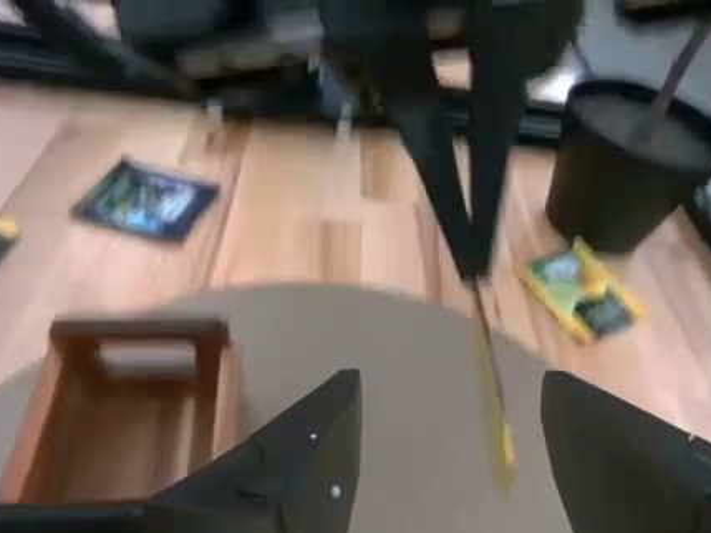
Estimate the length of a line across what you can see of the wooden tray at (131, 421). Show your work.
True size ≈ 7.9 cm
Edges: (27, 411), (236, 411)
Apparent size = 236 - 27 = 209 px
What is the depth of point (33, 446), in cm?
20.0
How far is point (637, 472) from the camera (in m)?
0.073
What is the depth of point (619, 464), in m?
0.077
